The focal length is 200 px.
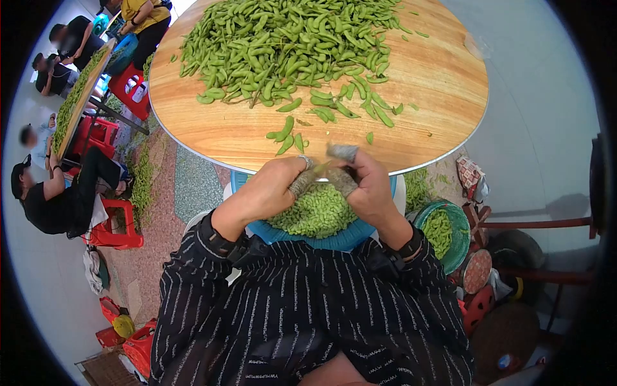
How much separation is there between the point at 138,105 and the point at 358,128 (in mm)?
2065

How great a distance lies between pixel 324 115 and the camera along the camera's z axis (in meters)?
0.323

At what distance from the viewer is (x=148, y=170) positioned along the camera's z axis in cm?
116.2

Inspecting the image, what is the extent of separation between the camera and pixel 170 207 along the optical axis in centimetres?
110.1

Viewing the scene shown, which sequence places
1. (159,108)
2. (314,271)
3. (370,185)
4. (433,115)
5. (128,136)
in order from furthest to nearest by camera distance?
(128,136) → (159,108) → (433,115) → (314,271) → (370,185)

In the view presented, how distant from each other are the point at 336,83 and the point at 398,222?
0.878 feet

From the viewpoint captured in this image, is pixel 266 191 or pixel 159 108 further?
pixel 159 108

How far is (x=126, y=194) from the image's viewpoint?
101.0cm

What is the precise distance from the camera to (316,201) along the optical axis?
55.5 cm

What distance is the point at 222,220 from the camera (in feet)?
0.753

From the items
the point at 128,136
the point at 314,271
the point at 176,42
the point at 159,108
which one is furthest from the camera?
the point at 128,136

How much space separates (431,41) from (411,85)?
22.7 centimetres

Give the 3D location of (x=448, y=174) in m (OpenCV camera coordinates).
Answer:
(0.910, -0.067, 1.014)

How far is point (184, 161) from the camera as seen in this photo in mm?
1135

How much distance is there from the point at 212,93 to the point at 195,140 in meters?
0.105

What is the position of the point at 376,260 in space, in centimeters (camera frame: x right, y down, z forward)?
(9.8, 10.4, 24.5)

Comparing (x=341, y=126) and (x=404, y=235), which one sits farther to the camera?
(x=341, y=126)

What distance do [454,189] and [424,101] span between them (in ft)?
3.234

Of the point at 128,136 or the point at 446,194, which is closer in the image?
the point at 446,194

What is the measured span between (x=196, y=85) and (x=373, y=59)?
39.5cm

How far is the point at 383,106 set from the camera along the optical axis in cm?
32.1

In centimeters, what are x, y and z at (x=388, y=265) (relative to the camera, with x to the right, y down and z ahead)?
(11.2, 10.9, 23.4)

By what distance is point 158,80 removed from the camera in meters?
0.389
